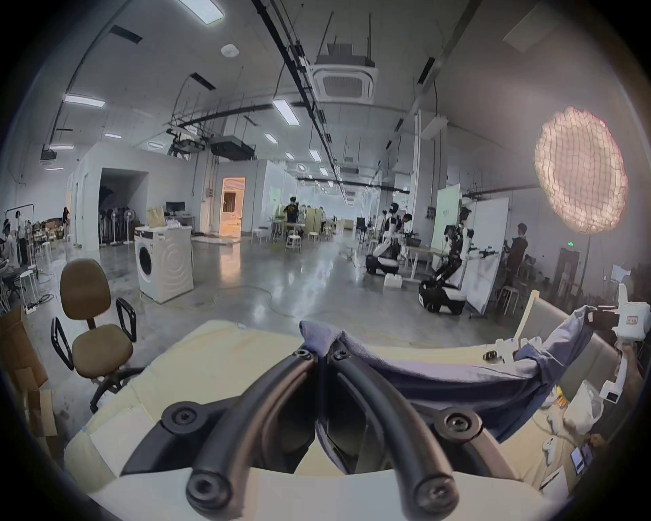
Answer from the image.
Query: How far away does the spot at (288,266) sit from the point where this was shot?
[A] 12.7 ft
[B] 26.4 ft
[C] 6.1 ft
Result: [A]
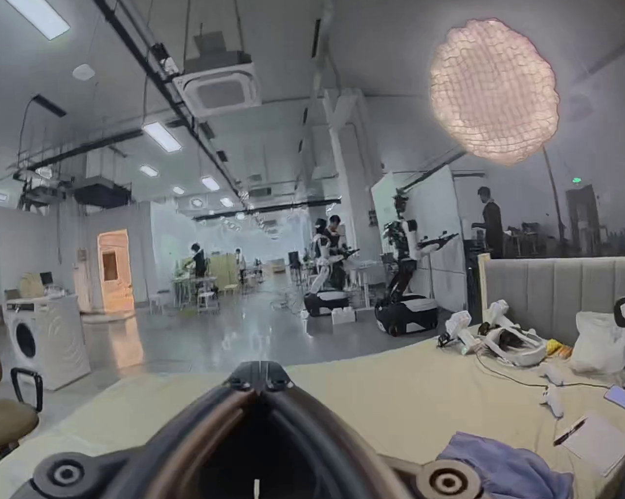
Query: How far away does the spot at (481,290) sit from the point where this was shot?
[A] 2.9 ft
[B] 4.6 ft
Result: [B]
